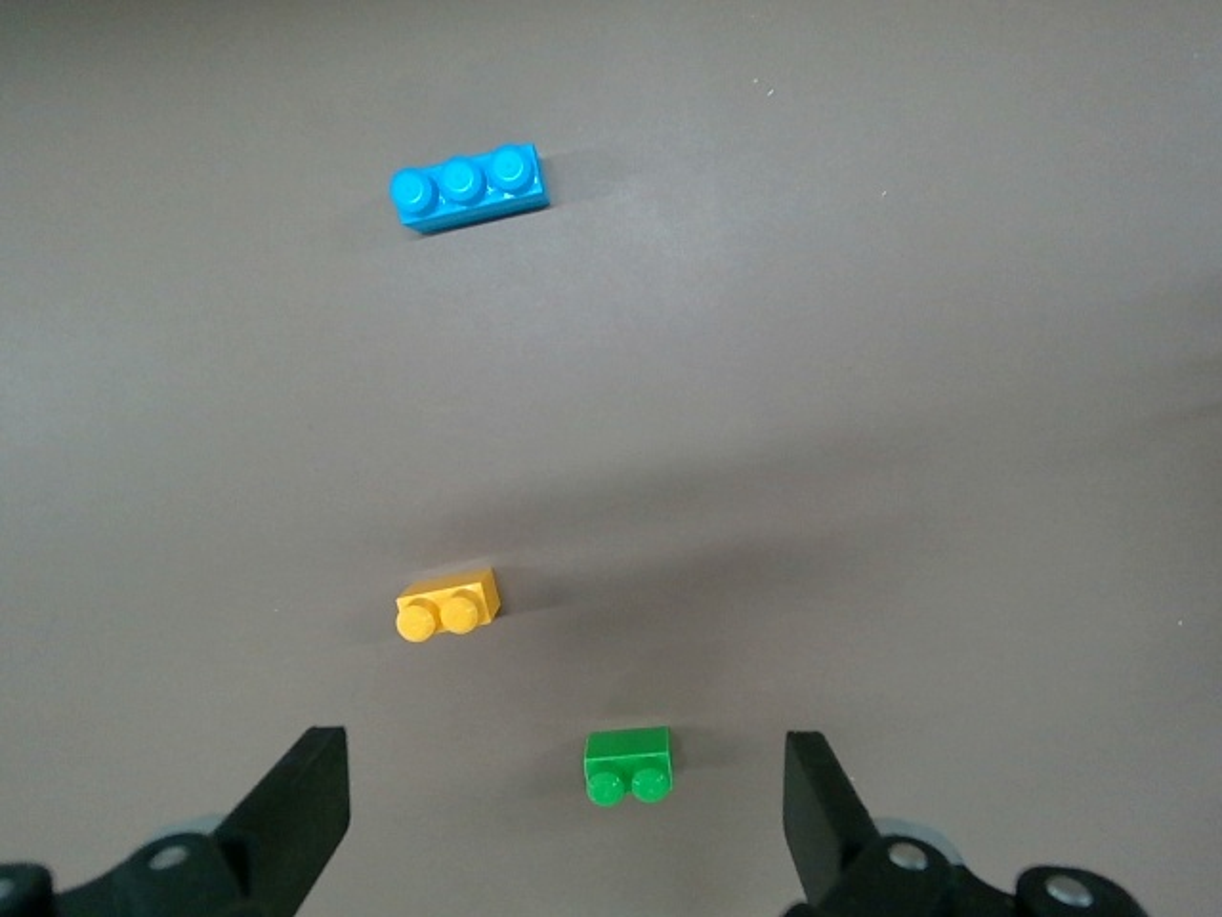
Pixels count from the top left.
**For a 0.14 m opening, is the green brick at x=631, y=767 narrow enough?**
Yes

**Say which is more distant from the camera: the blue brick at x=470, y=188 or the green brick at x=631, y=767.**
The green brick

**the depth at the yellow block at x=451, y=608?**
Approx. 0.500 m

